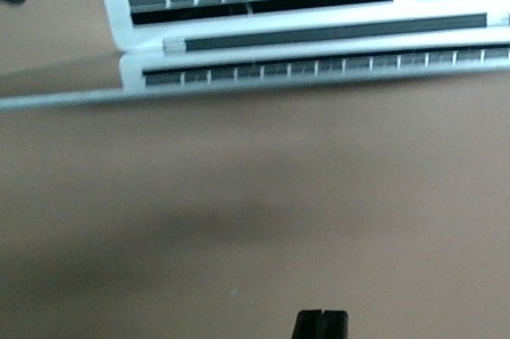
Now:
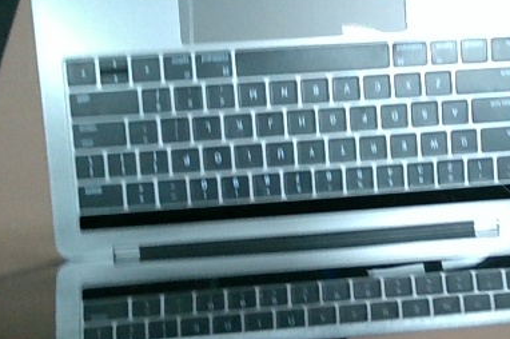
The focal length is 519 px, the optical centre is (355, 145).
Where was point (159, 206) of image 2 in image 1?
[197, 2]
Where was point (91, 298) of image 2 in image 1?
[150, 75]
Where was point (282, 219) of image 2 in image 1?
[308, 12]
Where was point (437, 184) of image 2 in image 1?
out of view
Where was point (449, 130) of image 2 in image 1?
out of view
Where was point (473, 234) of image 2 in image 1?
[485, 24]
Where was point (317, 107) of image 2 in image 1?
out of view
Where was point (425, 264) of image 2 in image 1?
[438, 50]
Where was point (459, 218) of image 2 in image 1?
[473, 10]
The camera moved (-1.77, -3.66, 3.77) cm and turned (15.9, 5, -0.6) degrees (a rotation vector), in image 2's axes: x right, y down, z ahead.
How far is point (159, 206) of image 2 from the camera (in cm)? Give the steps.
Match in image 1: (197, 2)
Lens distortion: small
Corrected for the turn = (197, 2) rotated by (-15.9, -5, 0.6) degrees = (154, 146)
Disparity in y = 146 - 206 = -60 px
Pixels from centre = 146 - 145 = 1 px
Depth = (focal length * move down - pixels from centre * move ahead) / disparity = (519 * (-3.66) - 1 * 3.77) / (-60) = (-1899.54 - 3.77) / (-60) = -1903.31 / (-60) = 31.7 cm
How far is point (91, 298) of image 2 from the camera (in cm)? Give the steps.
Match in image 1: (150, 75)
Lens distortion: small
Corrected for the turn = (150, 75) rotated by (-15.9, -5, 0.6) degrees = (95, 218)
Disparity in y = 218 - 298 = -80 px
Pixels from centre = 218 - 145 = 73 px
Depth = (focal length * move down - pixels from centre * move ahead) / disparity = (519 * (-3.66) - 73 * 3.77) / (-80) = (-1899.54 - 275.21) / (-80) = -2174.75 / (-80) = 27.2 cm
